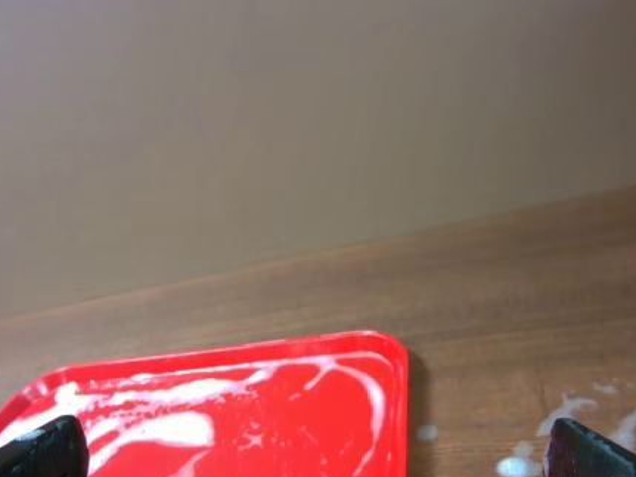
You're trying to reach the red tray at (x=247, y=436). Move left or right? Answer: The side of the gripper that the red tray is on is the left.
Advance the TCP 3.6 inches along its approach direction: would it remain short of the red tray? True or false? Answer: true
